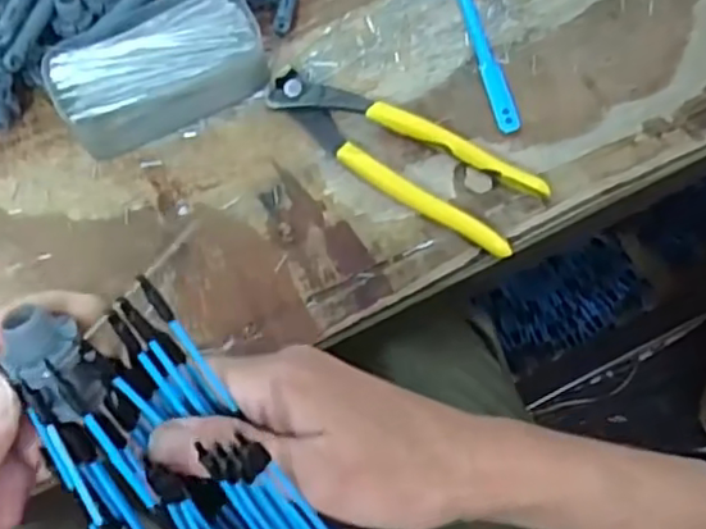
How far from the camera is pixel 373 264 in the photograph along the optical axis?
426 millimetres

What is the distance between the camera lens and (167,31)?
46.4 centimetres

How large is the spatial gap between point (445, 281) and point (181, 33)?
20.7cm

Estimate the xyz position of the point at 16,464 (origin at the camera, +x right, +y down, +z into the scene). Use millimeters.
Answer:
(-117, 70, 287)

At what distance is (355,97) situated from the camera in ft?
1.499

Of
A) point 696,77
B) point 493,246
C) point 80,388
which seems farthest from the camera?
point 696,77

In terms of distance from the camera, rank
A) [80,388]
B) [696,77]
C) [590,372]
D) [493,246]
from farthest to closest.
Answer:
1. [590,372]
2. [696,77]
3. [493,246]
4. [80,388]

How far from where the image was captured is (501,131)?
45.7cm

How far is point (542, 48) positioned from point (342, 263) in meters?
0.185

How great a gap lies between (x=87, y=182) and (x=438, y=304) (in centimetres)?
21.4

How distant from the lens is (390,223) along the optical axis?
0.435 m

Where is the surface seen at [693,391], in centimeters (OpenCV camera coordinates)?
(51.6, 19.2, 121.6)

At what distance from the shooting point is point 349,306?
416mm

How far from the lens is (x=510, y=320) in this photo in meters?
1.165

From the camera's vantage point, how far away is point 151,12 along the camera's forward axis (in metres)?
0.473

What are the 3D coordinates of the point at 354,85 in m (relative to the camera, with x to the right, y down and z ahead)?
(0.001, -0.106, 0.475)

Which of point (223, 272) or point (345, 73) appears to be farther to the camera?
point (345, 73)

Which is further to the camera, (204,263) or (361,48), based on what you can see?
(361,48)

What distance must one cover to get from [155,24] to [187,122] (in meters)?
0.061

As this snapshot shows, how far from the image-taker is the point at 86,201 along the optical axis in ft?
1.499

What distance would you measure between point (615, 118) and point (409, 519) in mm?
277

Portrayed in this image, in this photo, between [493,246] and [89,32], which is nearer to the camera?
[493,246]

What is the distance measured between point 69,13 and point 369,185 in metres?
0.205
